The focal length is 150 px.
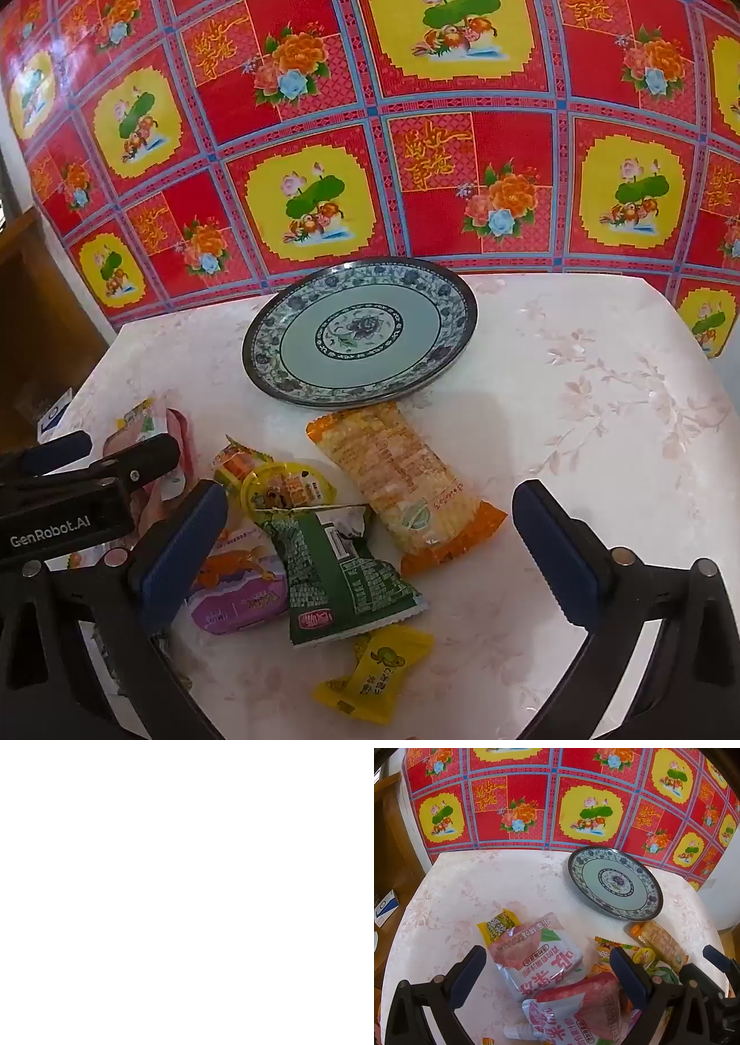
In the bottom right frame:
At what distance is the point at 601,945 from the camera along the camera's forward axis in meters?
0.150

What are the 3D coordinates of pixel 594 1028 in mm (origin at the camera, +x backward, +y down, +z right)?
(-74, 94, 29)

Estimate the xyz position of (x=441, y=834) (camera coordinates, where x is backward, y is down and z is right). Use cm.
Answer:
(-22.7, -13.6, -23.9)

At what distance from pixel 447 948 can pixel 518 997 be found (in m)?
0.104

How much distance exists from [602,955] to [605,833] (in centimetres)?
22.6

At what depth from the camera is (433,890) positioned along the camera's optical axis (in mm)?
181

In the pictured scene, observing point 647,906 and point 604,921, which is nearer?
point 604,921

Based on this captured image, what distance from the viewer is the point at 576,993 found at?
8.9 centimetres

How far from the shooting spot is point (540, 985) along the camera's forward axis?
10.4 centimetres

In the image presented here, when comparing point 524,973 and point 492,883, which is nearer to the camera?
point 524,973

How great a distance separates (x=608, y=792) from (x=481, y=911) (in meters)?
0.272

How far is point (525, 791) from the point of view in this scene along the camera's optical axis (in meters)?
0.197

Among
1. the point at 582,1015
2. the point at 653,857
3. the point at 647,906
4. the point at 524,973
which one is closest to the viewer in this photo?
the point at 582,1015

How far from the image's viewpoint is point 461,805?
19.5 centimetres

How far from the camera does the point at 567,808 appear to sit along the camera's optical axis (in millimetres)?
227

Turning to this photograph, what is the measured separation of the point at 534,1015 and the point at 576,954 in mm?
63

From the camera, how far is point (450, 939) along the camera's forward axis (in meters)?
0.140

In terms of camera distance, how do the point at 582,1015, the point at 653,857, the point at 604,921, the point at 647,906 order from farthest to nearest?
the point at 653,857 → the point at 647,906 → the point at 604,921 → the point at 582,1015

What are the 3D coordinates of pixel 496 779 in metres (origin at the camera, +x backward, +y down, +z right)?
(-0.172, -0.192, -0.093)

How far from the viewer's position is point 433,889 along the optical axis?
18.2cm

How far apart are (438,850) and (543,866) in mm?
255

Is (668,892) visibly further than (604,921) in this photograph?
Yes

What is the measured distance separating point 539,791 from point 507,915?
0.655ft
